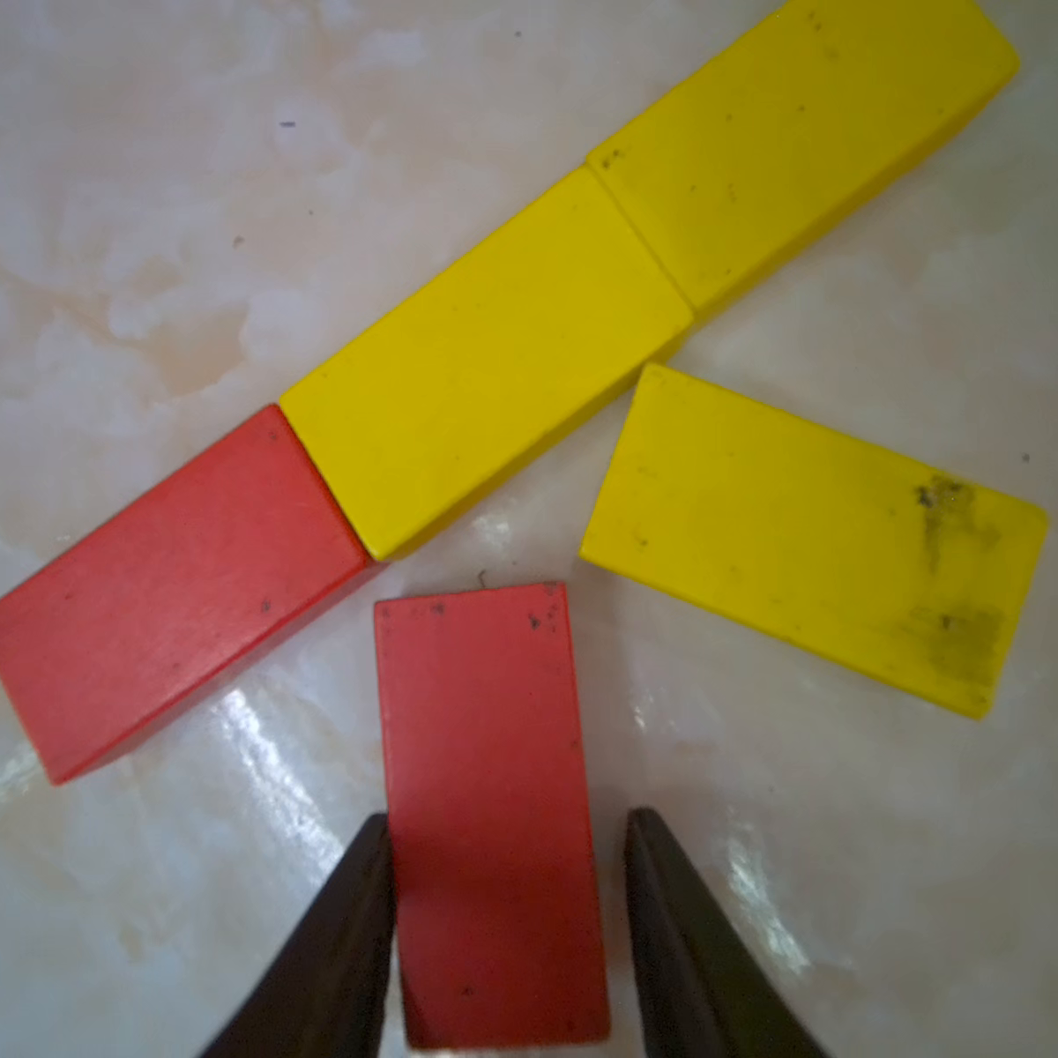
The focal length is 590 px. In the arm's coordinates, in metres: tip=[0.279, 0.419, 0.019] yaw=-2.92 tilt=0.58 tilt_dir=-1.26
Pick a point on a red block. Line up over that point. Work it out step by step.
Red block: pixel (502, 957)
Going straight down, the gripper lands at: (504, 850)
Error right in the image ≈ 0.001 m
Error up in the image ≈ -0.008 m
Image right, in the arm's axes = (cos(yaw), sin(yaw)) = (cos(-2.92), sin(-2.92)) = (-0.976, -0.220)
Image up, in the arm's axes = (-sin(yaw), cos(yaw)) = (0.220, -0.976)
Move = error right * image right + error up * image up = 0.001 * (-0.976, -0.220) + (-0.008) * (0.220, -0.976) = (-0.003, 0.008) m
Goal = tip + move = (0.279, 0.419) + (-0.003, 0.008) = (0.276, 0.427) m
Distance to move = sqrt((-0.003)^2 + 0.008^2) = 0.009 m
Lined up already (within 0.02 m)? 0.009 < 0.02, so yes
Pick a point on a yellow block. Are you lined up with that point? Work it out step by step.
Yellow block: pixel (773, 519)
Going straight down, the gripper lands at: (504, 850)
Error right in the image ≈ 0.043 m
Error up in the image ≈ 0.049 m
Image right, in the arm's axes = (cos(yaw), sin(yaw)) = (cos(-2.92), sin(-2.92)) = (-0.976, -0.220)
Image up, in the arm's axes = (-sin(yaw), cos(yaw)) = (0.220, -0.976)
Move = error right * image right + error up * image up = 0.043 * (-0.976, -0.220) + 0.049 * (0.220, -0.976) = (-0.031, -0.057) m
Goal = tip + move = (0.279, 0.419) + (-0.031, -0.057) = (0.248, 0.362) m
Distance to move = sqrt((-0.031)^2 + (-0.057)^2) = 0.065 m
Lined up (within 0.02 m)? 0.065 >= 0.02, so no
